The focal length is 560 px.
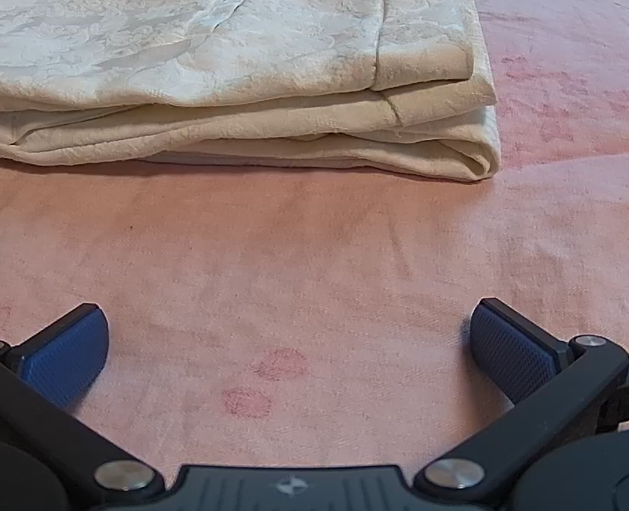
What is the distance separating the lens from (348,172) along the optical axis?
199 mm

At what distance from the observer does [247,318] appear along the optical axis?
0.157 m

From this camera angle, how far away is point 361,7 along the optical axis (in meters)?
0.222

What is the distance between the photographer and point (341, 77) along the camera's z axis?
0.181 m

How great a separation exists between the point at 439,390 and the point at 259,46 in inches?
5.65

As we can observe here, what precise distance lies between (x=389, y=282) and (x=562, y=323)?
54 mm

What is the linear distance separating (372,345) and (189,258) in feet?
0.206

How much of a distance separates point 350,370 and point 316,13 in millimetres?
159

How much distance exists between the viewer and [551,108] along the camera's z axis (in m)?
0.228

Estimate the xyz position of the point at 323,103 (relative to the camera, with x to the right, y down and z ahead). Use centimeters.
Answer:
(0.3, -5.1, 18.4)

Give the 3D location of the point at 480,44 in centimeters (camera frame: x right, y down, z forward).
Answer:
(6.3, -7.7, 19.2)

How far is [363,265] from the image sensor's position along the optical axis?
0.561ft

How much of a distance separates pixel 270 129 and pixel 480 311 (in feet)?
0.299

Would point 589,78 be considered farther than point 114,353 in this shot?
Yes

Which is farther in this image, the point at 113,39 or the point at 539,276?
the point at 113,39

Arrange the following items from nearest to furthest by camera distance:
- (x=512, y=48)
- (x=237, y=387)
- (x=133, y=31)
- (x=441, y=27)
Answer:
(x=237, y=387) < (x=441, y=27) < (x=133, y=31) < (x=512, y=48)

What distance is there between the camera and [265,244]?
17.7 centimetres

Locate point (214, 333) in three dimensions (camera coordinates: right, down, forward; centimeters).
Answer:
(-2.8, 2.2, 15.4)

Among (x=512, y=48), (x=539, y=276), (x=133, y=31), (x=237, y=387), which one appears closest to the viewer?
(x=237, y=387)

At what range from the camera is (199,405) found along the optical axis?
137mm

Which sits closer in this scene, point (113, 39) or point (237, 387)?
point (237, 387)

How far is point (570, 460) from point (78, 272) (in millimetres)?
151

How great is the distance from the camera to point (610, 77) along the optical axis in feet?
0.816
